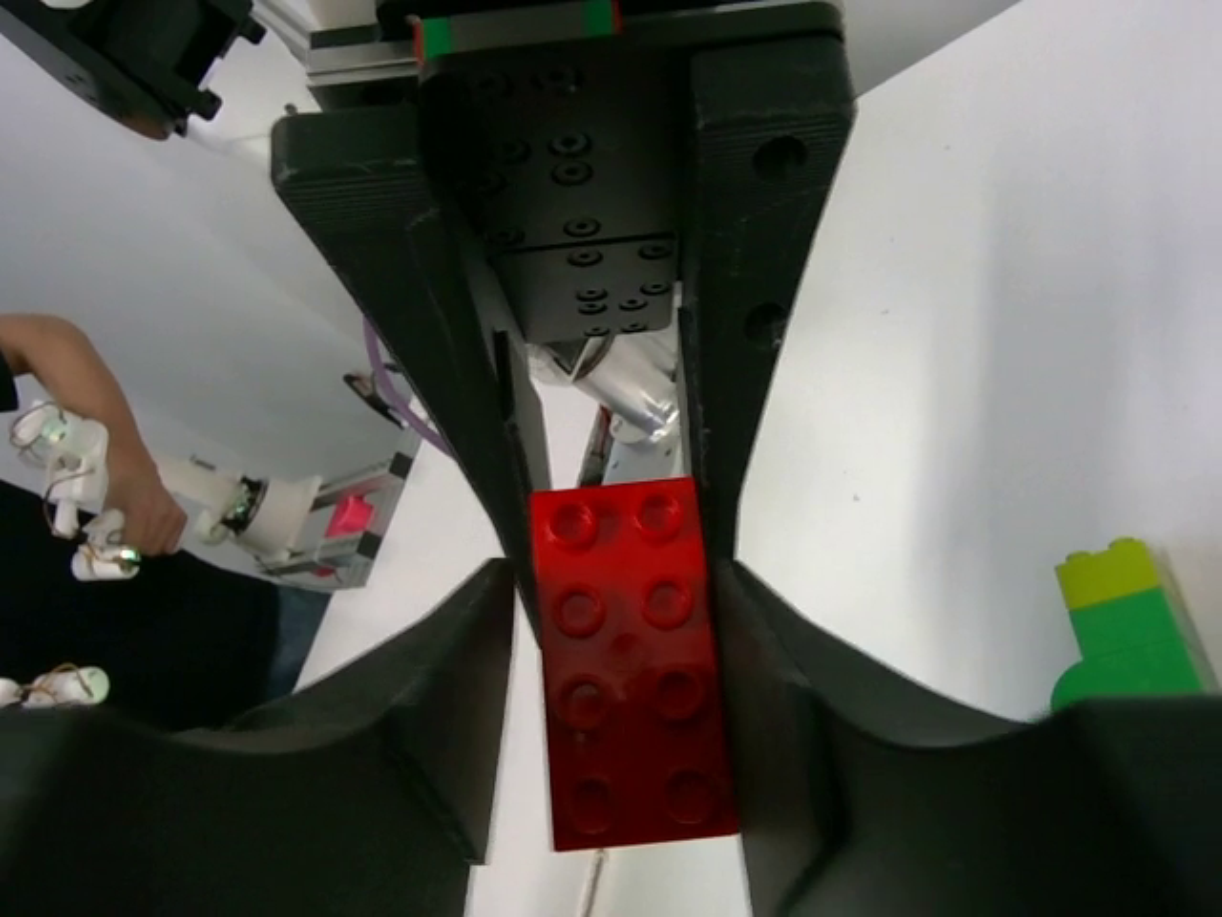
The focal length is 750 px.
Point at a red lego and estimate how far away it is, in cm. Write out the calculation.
Location: (638, 763)
Edges: (611, 485), (646, 841)
Size in the image = √((646 − 611)² + (841 − 485)²) = 358 px
Actual size ≈ 6.2 cm
Distance from the camera = focal length × actual size / size in the image = 750 × 6.2 / 358 = 13.0 cm
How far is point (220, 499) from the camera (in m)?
1.09
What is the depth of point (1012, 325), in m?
0.39
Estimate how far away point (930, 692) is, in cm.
8.3
